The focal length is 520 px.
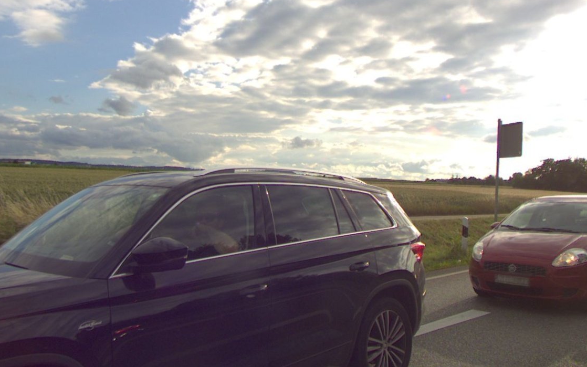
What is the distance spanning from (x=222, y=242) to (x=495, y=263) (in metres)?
5.27

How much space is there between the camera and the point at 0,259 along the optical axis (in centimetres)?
287

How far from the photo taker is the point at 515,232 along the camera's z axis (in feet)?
25.0

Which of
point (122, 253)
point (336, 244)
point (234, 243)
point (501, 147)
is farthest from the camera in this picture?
point (501, 147)

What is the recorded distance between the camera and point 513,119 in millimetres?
16714

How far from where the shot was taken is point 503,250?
729 centimetres

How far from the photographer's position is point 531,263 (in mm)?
6983

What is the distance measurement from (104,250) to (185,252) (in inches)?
34.0

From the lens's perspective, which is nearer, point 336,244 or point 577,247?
point 336,244

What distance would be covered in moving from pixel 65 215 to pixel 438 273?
26.1 ft

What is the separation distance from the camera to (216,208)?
339cm

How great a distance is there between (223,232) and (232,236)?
0.09m

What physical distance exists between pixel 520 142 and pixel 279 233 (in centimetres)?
1501

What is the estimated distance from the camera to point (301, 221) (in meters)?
3.99

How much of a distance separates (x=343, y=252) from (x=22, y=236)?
2.19 metres

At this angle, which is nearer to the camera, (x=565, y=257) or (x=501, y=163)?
(x=565, y=257)

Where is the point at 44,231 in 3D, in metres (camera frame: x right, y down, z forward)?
(-1.76, 0.33, 3.49)

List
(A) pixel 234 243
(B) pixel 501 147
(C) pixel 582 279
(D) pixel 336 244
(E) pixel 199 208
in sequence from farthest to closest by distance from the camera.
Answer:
(B) pixel 501 147 > (C) pixel 582 279 > (D) pixel 336 244 > (E) pixel 199 208 > (A) pixel 234 243

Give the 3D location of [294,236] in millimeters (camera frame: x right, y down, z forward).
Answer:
(-3, 393, 4005)

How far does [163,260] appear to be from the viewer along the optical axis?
381 centimetres

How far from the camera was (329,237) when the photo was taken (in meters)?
3.62

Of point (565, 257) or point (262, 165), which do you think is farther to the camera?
point (565, 257)

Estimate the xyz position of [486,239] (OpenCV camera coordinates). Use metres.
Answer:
(2.70, 0.77, 7.73)
